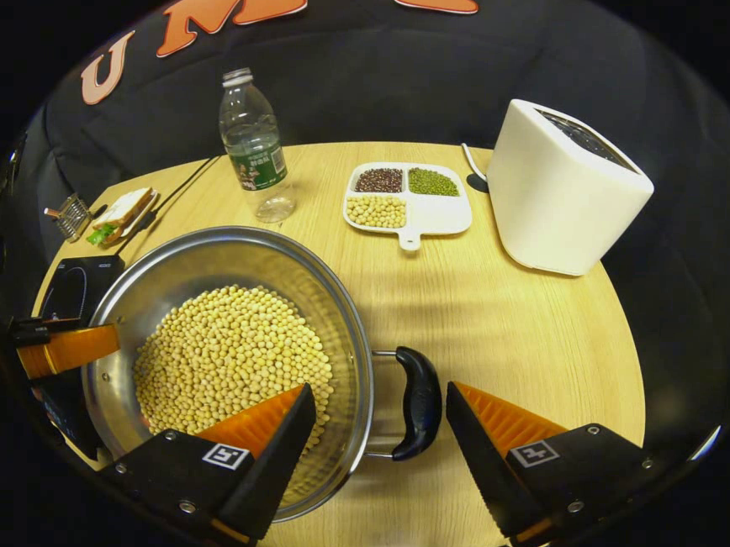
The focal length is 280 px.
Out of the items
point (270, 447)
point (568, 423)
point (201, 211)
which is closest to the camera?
point (270, 447)

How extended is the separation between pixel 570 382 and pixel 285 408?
245mm

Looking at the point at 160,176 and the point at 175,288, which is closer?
the point at 175,288

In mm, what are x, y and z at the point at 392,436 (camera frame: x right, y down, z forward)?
(19, 144, 173)

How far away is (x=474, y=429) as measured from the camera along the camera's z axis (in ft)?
0.32

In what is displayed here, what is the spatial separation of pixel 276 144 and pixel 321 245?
0.14 metres

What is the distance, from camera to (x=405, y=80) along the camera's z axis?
0.41 m

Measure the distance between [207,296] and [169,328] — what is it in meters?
0.06

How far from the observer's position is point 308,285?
20.4cm

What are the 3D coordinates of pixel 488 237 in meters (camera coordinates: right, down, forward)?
(0.149, -0.050, 0.300)

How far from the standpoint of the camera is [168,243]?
0.21m

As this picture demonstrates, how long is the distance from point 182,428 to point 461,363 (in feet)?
0.86

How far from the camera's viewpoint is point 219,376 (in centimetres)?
20.0

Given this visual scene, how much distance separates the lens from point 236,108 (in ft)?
0.66

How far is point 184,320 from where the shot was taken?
0.769 ft

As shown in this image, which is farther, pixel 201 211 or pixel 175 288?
pixel 201 211

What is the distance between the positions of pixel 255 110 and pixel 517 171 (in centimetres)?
28.9

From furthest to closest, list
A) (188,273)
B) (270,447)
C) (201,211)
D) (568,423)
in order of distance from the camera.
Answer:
(201,211), (188,273), (568,423), (270,447)

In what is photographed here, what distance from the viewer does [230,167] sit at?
18.29 inches

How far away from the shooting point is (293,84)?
16.90 inches

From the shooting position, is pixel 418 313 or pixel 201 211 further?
pixel 201 211

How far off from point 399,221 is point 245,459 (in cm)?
28.1

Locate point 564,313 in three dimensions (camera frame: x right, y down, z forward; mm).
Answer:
(212, 49, 228)
